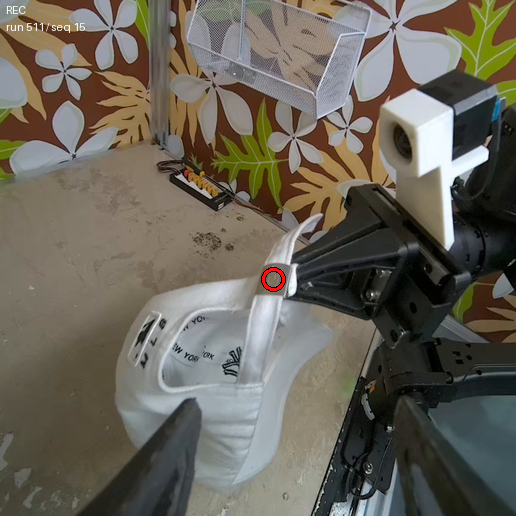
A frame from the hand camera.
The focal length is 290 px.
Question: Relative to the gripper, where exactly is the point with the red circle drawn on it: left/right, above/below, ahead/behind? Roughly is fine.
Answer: left: 0.02 m, up: 0.00 m, forward: 0.08 m

